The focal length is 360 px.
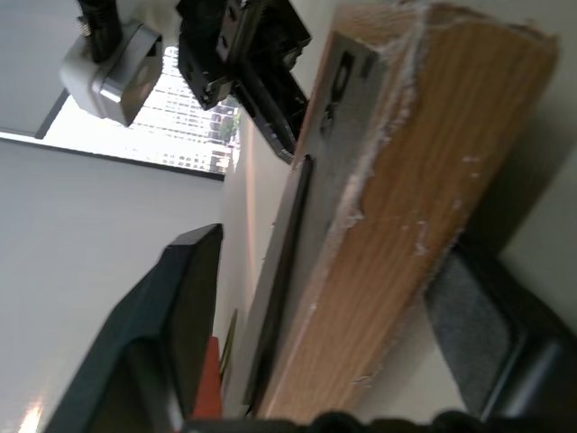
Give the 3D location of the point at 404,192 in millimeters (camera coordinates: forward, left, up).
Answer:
(67, -22, 5)

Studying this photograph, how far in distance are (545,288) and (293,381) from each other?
6.4cm

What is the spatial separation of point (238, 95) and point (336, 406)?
0.474ft

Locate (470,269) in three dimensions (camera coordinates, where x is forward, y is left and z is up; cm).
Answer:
(7.6, -3.9, -1.1)

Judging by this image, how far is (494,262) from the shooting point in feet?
0.25

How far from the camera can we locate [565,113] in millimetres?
69

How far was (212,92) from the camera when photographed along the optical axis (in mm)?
172

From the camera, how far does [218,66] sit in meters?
0.17

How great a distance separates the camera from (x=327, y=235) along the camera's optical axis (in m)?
0.07

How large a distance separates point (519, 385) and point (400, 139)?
5.1 cm

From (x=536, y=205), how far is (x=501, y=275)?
1.6 cm

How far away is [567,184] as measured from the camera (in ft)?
0.22

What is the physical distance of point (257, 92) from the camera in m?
0.17

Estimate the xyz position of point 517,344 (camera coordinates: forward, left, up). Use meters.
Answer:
(0.063, -0.041, -0.023)

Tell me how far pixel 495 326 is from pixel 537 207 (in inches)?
1.00

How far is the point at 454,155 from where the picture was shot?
6.4 centimetres

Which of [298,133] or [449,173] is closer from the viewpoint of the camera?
[449,173]

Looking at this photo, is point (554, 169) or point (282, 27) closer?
point (554, 169)

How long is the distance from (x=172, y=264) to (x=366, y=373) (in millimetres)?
58

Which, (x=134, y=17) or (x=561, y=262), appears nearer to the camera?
(x=561, y=262)

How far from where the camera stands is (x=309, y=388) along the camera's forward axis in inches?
3.84
